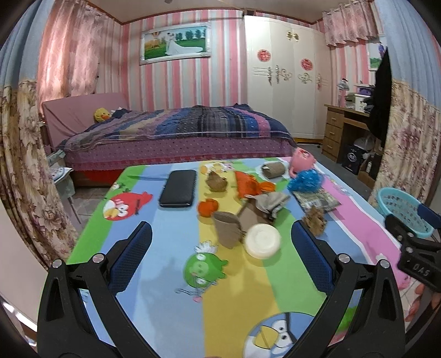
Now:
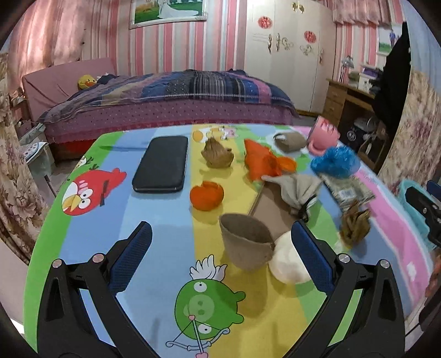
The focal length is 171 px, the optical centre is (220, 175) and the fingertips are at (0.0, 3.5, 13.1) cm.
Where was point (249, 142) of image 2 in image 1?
[238, 173]
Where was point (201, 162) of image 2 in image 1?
[205, 188]
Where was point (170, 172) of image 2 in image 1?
[184, 193]
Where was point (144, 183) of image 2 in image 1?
[167, 201]
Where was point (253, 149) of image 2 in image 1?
[239, 177]
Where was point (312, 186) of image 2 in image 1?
[279, 199]
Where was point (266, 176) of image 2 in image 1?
[248, 195]
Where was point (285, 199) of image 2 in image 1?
[258, 208]
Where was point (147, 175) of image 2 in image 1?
[169, 195]
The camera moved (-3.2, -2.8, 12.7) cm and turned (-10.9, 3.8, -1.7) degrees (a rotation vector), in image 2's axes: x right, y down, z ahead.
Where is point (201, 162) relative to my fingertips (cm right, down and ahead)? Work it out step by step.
Same point in image 1: (205, 188)
Lens distortion: small
Corrected for the turn = (205, 188) rotated by (10.9, -3.8, 1.7) degrees = (193, 155)
Shift in x = 193 - 201 = -8 px, too small to triangulate
Estimated depth ~ 30.3 cm
Right of the camera = (x - centre x) * depth / focal length = (201 - 220) * 30.3 / 171 = -3.4 cm
Down from the camera = (y - centre y) * depth / focal length = (162 - 175) * 30.3 / 171 = -2.3 cm
Offset = (right, down, depth) - fingertips = (-3.4, -2.3, 30.3) - (0.0, 3.5, 13.1) = (-3.4, -5.8, 17.2) cm
Would the fingertips close on that exact spot? no
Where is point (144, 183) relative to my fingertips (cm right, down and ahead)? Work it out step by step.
Same point in image 1: (167, 201)
Lens distortion: small
Corrected for the turn = (167, 201) rotated by (10.9, -3.8, 1.7) degrees = (155, 167)
Shift in y = 167 - 183 = -16 px
Pixels from centre = 167 - 175 = -8 px
Depth = (focal length * move down - pixels from centre * move ahead) / shift = (171 * (-2.8) - (-8) * 12.7) / (-16) = (-478.8 - (-101.6)) / (-16) = -377.2 / (-16) = 23.6 cm
Right of the camera ~ -11.3 cm
Down from the camera ~ 1.3 cm
Offset = (right, down, depth) - fingertips = (-11.3, 1.3, 23.6) - (0.0, 3.5, 13.1) = (-11.3, -2.2, 10.5) cm
Would the fingertips close on that exact spot? no
